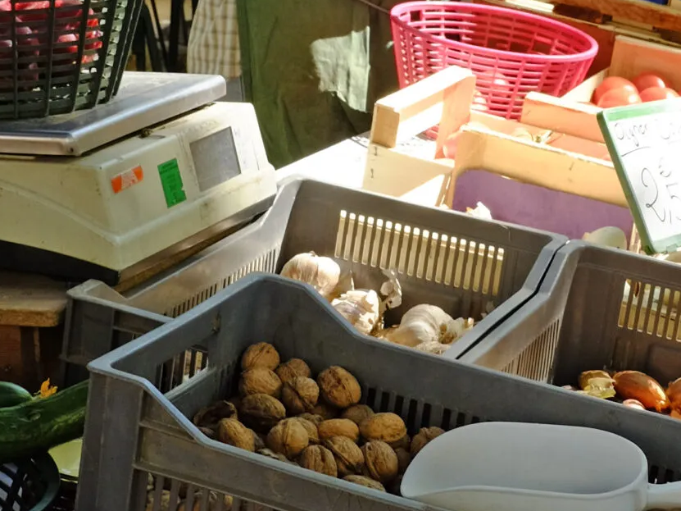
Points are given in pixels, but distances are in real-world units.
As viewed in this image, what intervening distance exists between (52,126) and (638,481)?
112 cm

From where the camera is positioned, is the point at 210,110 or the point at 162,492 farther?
the point at 210,110

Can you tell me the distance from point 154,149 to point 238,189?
270 millimetres

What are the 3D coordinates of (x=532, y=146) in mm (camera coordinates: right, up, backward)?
(391, 222, -2988)

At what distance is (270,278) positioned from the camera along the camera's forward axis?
2.00 meters

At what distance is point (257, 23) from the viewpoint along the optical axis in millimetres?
4176

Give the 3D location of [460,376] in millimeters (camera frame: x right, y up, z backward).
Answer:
(153, -154, -1872)

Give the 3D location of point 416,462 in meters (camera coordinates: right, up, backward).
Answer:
(0.09, -0.24, -1.71)

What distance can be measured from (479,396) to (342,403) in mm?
177

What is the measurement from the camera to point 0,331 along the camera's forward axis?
7.59ft

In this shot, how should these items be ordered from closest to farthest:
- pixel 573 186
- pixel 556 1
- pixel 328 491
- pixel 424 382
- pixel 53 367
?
pixel 328 491 < pixel 424 382 < pixel 53 367 < pixel 573 186 < pixel 556 1

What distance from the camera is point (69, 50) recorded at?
7.48 ft

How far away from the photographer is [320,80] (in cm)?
420

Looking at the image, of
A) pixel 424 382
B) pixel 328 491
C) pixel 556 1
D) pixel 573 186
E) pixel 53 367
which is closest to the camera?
pixel 328 491

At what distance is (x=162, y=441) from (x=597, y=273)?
1.03m

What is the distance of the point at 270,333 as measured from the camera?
2.01m

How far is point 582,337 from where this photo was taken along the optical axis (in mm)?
2467

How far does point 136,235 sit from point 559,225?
1.01 meters

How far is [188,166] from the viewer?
2494 millimetres

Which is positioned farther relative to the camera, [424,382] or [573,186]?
[573,186]

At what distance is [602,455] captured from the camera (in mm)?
1673

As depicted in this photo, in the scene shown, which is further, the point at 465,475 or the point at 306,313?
the point at 306,313

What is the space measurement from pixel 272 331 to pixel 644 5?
2646 millimetres
